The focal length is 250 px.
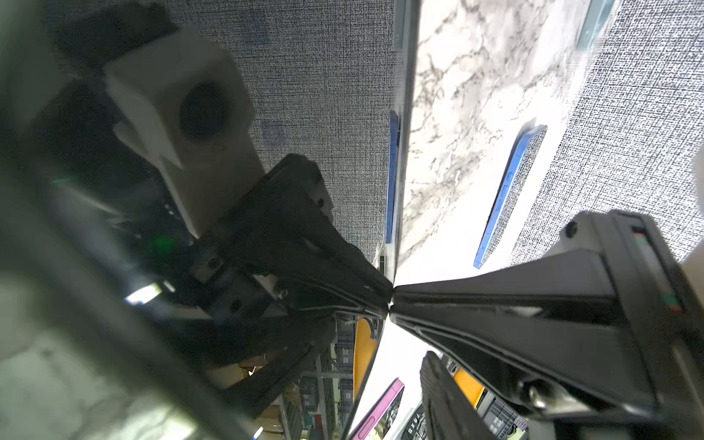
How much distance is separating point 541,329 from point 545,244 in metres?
0.65

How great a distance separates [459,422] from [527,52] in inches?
7.51

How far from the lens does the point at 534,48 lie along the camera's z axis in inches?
6.27

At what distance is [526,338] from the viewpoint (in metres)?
0.08

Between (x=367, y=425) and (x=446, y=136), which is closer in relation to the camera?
(x=367, y=425)

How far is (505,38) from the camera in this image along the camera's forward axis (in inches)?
4.84

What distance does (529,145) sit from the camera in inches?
8.46

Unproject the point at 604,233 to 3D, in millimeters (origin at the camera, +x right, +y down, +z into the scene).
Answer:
(97, 3, 98)

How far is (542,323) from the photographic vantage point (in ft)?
0.28

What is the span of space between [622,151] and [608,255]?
0.58 metres

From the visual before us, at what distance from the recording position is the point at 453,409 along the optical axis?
2.64 inches

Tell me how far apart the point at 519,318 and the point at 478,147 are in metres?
0.10

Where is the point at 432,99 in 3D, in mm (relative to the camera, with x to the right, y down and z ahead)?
(28, -46, 96)

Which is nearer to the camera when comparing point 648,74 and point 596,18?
point 596,18

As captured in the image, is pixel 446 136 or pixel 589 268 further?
pixel 446 136

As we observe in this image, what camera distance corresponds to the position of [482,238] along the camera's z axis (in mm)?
266

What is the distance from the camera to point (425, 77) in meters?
0.09

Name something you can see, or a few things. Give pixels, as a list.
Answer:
- glossy screen (304, 133)
